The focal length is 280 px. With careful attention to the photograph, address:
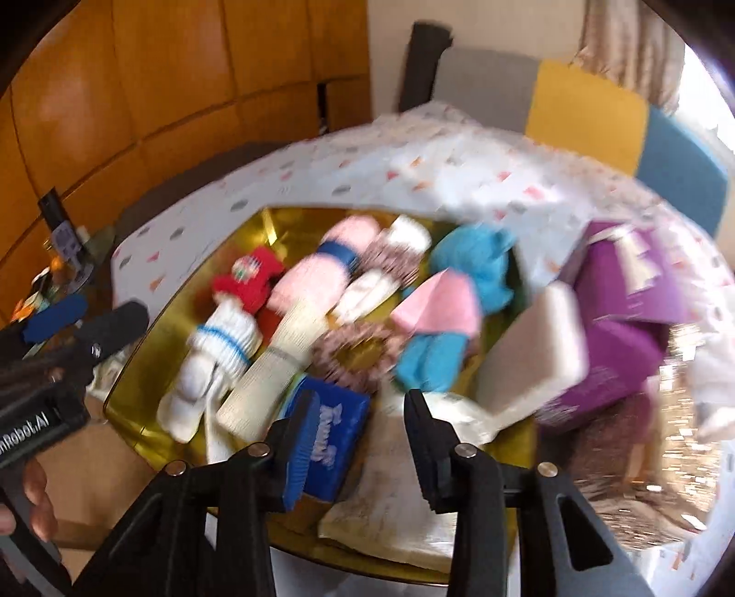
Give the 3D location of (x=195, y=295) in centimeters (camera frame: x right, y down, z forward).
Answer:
(-15.4, -2.3, 22.8)

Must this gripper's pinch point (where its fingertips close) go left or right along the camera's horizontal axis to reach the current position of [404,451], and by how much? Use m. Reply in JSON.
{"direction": "right", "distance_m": 0.022}

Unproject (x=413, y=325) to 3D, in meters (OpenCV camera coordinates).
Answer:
(0.038, 0.004, 0.207)

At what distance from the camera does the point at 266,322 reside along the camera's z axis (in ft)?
0.790

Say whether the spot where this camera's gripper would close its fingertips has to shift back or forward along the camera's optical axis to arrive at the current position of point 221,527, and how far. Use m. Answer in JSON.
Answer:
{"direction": "back", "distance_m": 0.086}

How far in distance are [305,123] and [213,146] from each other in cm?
43.3

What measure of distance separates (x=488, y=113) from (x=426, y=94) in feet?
0.963

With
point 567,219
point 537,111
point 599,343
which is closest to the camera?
point 599,343

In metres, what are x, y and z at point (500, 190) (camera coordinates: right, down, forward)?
(0.225, -0.210, 0.384)

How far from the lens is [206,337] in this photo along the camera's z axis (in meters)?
0.178

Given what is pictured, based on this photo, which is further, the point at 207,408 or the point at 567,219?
the point at 567,219

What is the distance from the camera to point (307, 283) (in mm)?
217

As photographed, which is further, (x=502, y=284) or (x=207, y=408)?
(x=502, y=284)

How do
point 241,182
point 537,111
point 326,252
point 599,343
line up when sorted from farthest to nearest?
point 537,111, point 241,182, point 326,252, point 599,343

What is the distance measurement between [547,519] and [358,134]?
34.04 inches

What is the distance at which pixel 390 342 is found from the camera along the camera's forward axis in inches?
8.17

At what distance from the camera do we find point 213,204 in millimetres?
444

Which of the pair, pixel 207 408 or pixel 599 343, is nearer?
pixel 599 343

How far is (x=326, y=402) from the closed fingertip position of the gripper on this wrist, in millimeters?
47

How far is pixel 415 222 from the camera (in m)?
0.259

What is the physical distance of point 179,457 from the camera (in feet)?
0.546

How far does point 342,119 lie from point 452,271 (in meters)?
1.293

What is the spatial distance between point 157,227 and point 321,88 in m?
1.008

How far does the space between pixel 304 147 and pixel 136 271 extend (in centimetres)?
50.2

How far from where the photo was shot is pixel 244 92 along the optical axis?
71.1 cm

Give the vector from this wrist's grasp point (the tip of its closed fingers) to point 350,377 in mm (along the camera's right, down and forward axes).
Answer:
(-8, 2, 59)

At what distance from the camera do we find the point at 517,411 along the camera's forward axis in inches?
4.96
